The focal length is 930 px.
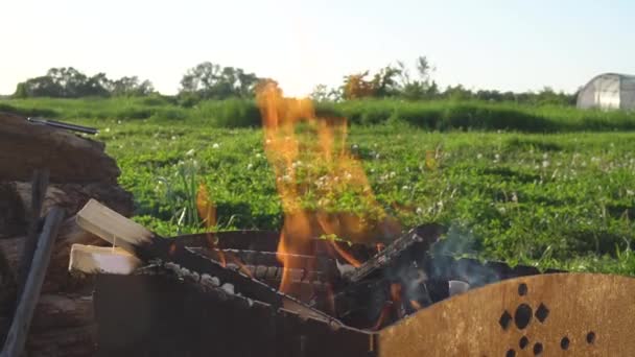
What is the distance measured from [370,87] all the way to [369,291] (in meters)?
15.8

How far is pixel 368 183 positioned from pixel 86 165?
3515 millimetres

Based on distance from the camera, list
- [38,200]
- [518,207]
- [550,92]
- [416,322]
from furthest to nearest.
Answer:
[550,92] > [518,207] > [38,200] > [416,322]

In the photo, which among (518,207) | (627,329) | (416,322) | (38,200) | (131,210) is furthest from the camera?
(518,207)

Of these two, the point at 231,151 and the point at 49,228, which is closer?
the point at 49,228

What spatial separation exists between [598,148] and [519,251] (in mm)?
5654

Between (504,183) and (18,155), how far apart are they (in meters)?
4.15

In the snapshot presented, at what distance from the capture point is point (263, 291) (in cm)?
205

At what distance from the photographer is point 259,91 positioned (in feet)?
49.2

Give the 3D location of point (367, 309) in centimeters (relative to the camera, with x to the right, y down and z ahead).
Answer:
(12, 33, 231)

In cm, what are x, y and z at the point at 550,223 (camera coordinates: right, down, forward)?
(130, 25, 517)

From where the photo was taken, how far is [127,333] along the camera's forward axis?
2150 mm

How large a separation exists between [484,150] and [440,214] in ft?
12.6

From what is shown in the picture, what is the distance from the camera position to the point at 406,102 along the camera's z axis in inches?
581

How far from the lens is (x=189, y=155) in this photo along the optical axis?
806cm

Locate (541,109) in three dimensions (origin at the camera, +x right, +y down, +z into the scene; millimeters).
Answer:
(3698, -1146, 15273)

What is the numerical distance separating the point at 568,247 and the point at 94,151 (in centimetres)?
269

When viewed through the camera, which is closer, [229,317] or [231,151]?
[229,317]

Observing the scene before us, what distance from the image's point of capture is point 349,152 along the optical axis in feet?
28.3

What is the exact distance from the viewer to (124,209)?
3.32 m

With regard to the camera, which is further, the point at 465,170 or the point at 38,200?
the point at 465,170

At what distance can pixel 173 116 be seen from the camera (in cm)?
1509

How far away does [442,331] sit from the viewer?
1.92 meters
